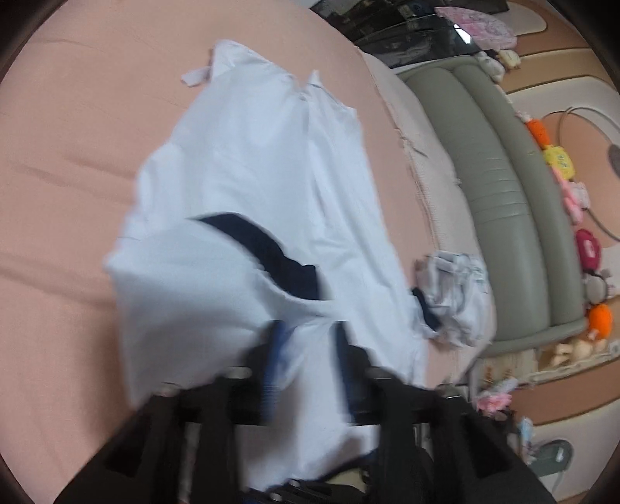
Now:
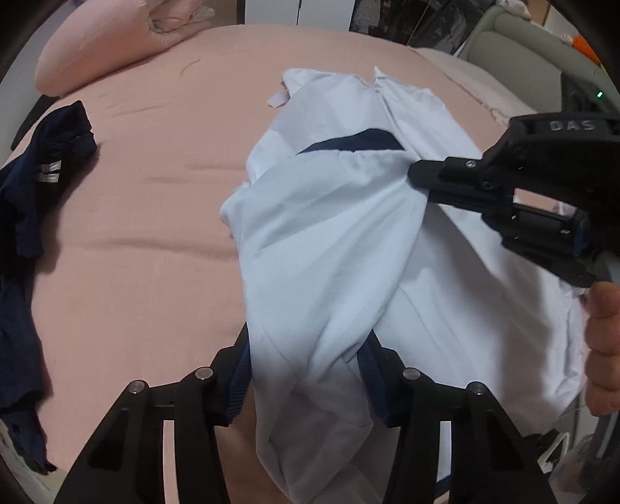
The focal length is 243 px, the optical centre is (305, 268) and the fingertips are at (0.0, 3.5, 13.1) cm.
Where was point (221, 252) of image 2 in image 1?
[95, 302]
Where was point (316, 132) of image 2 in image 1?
[221, 146]
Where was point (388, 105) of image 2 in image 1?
[308, 120]
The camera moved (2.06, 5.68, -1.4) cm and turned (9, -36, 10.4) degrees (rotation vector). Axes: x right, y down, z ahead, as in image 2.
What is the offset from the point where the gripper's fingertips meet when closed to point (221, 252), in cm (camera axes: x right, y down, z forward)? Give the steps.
Same point in image 1: (95, 302)
Lens distortion: too large to triangulate
Depth ~ 14.1 cm
Right of the camera ~ -5.1 cm
Down from the camera ~ -0.9 cm
Offset = (right, down, depth) - fingertips = (-5.1, -0.9, 14.1) - (0.0, 3.5, 13.1) = (-5.1, -4.4, 1.0) cm
If I closed now, would that point be between the fingertips? no
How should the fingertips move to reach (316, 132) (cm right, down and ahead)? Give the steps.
Same point in image 1: (221, 146)
Lens distortion: too large to triangulate
Depth ~ 17.2 cm
Right of the camera ~ 0.9 cm
Down from the camera ~ -10.8 cm
Offset = (right, down, depth) - fingertips = (0.9, -10.8, 17.2) - (0.0, 3.5, 13.1) = (0.9, -14.3, 4.1) cm
If I closed now, would that point be between the fingertips? no
